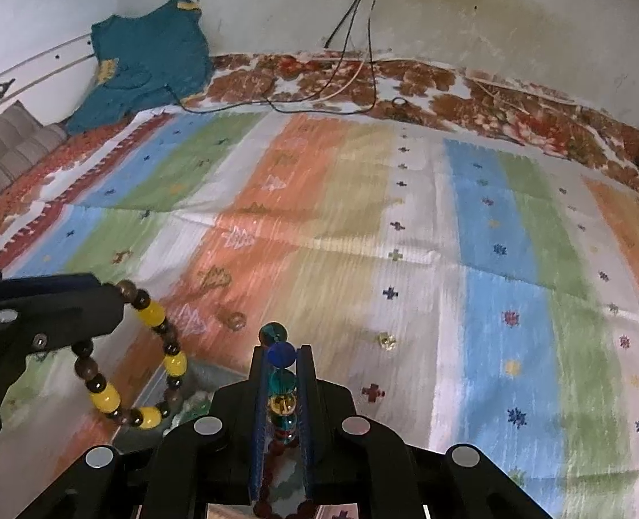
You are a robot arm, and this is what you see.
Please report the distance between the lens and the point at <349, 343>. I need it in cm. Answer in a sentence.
That's 32.6 cm.
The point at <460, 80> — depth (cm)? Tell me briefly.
Depth: 82.7 cm.
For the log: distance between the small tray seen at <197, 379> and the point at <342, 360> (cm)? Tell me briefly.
Close to 13.8 cm.
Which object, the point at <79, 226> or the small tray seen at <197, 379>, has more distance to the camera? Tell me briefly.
The point at <79, 226>, by depth.
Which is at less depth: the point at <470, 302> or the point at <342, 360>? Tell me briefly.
The point at <342, 360>, I think.
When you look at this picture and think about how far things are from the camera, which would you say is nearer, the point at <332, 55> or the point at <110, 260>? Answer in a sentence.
The point at <110, 260> is closer to the camera.
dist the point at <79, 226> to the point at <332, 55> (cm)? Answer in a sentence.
That's roughly 86.1 cm.
